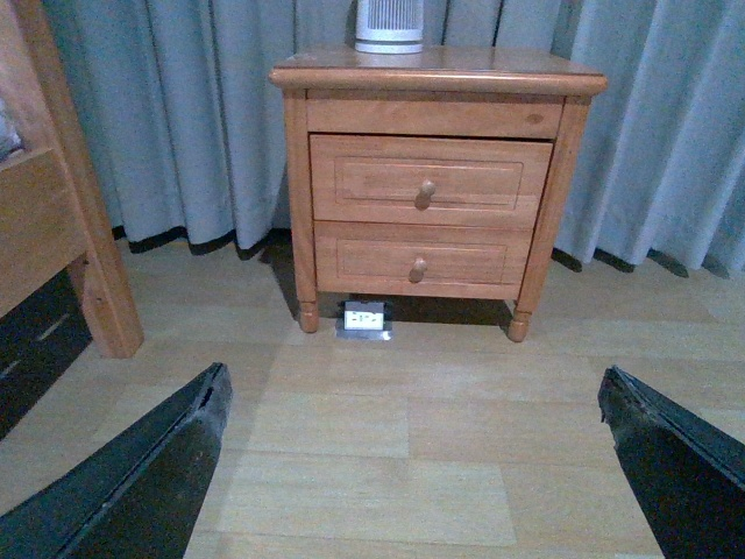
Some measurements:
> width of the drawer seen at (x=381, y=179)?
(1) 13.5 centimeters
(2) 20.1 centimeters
1
